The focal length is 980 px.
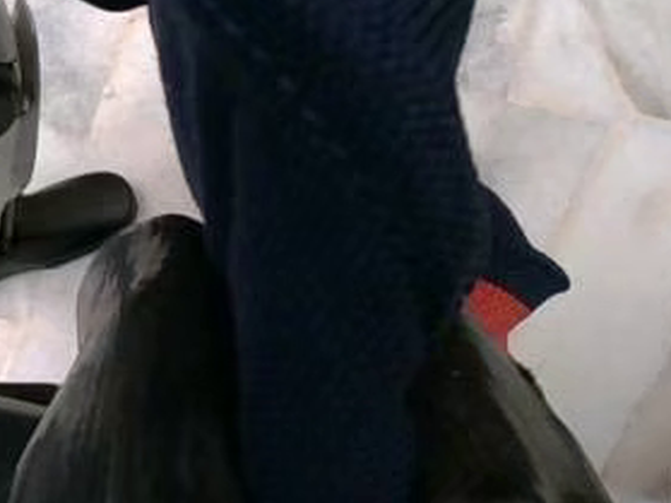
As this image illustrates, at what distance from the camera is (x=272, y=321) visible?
0.202ft

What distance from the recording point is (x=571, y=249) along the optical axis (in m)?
0.856

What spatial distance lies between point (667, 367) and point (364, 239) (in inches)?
32.14

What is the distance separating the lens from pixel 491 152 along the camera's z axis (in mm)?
881

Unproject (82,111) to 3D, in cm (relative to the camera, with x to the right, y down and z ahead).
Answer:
(-23.5, -13.1, 88.9)

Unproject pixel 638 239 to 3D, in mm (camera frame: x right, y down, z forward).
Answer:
(252, -10, 859)

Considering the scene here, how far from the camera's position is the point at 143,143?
2.875ft

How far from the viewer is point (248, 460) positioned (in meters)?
0.060

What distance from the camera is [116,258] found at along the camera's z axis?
7.8 cm

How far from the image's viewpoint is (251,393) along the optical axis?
62 mm

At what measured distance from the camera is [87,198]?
0.827 metres

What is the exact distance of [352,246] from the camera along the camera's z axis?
0.061 m

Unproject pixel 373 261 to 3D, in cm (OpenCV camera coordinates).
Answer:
(0.2, 0.1, 6.2)
